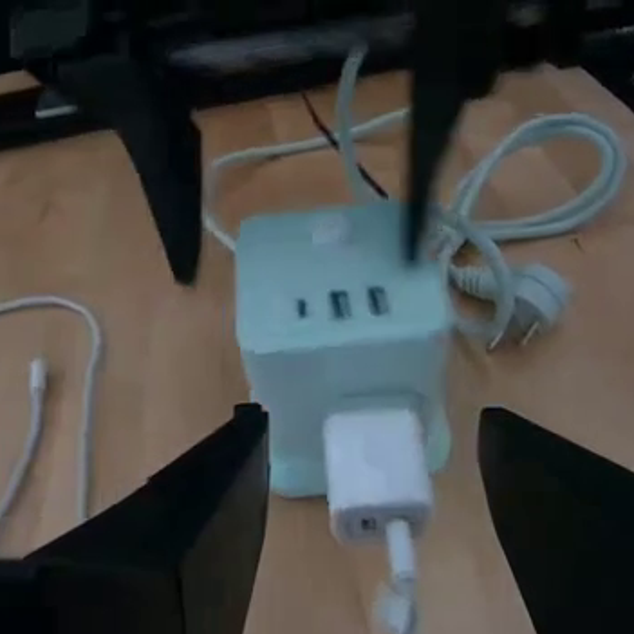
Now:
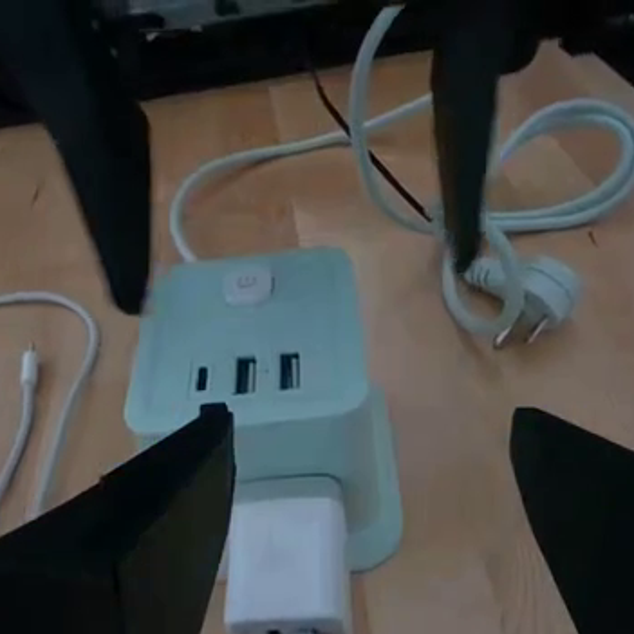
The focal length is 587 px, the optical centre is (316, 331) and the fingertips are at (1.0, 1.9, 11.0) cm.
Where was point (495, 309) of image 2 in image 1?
[487, 314]
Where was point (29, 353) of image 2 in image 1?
[38, 360]
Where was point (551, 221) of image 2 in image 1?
[537, 229]
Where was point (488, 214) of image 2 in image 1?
[474, 222]
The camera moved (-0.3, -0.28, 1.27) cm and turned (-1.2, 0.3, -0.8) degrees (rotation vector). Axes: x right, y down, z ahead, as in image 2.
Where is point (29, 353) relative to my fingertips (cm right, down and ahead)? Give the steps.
Same point in image 1: (38, 360)
Lens distortion: small
With the camera's turn undone = (38, 360) rotated by (1.2, -0.3, 0.8) degrees = (34, 344)
Parallax in y = 344 - 353 = -9 px, too small to triangulate
Estimated depth ~ 29.5 cm
Right of the camera = (x - centre x) * depth / focal length = (29 - 316) * 29.5 / 587 = -14.4 cm
Down from the camera = (y - centre y) * depth / focal length = (353 - 331) * 29.5 / 587 = 1.1 cm
Offset = (right, down, depth) - fingertips = (-14.4, 1.1, 29.5) - (1.0, 1.9, 11.0) = (-15.4, -0.8, 18.5) cm
Is that point where the fingertips would close? no
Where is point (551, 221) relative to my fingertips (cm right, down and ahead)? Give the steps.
Same point in image 1: (537, 229)
Lens distortion: small
With the camera's turn undone = (537, 229) rotated by (1.2, -0.3, 0.8) degrees = (536, 220)
Parallax in x = 536 - 551 = -15 px
Pixels from centre = 536 - 316 = 220 px
Depth = (focal length * move right - pixels from centre * move ahead) / parallax = (587 * (-0.3) - 220 * 1.27) / (-15) = (-176.1 - 279.4) / (-15) = -455.5 / (-15) = 30.4 cm
Right of the camera = (x - centre x) * depth / focal length = (551 - 316) * 30.4 / 587 = 12.2 cm
Down from the camera = (y - centre y) * depth / focal length = (221 - 331) * 30.4 / 587 = -5.7 cm
Offset = (right, down, depth) - fingertips = (12.2, -5.7, 30.4) - (1.0, 1.9, 11.0) = (11.2, -7.6, 19.4) cm
Is that point where the fingertips would close? no
